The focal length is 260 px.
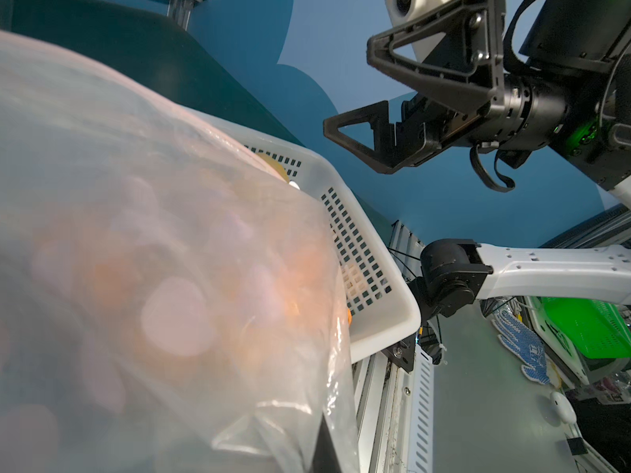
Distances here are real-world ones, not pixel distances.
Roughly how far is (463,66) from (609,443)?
4.151 feet

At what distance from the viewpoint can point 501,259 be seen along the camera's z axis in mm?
367

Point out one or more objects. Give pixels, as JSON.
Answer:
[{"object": "clear zipper bag", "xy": [136, 246]}]

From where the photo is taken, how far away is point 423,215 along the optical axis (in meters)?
0.699

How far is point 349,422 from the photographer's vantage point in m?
0.079

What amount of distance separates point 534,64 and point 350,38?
443mm

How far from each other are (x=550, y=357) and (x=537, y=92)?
788mm

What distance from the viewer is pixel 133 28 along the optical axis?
512 mm

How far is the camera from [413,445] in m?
0.317

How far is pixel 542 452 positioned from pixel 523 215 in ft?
1.495

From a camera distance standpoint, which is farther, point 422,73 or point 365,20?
point 365,20

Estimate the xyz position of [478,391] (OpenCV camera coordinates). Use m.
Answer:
(0.290, 0.259, 0.467)

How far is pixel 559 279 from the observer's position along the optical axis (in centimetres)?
36.0

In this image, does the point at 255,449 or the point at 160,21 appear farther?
the point at 160,21

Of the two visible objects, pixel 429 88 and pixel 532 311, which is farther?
pixel 532 311

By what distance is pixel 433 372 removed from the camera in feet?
1.387

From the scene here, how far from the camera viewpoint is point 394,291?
0.308m

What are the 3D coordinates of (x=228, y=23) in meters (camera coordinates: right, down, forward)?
(-0.198, -0.447, 0.616)
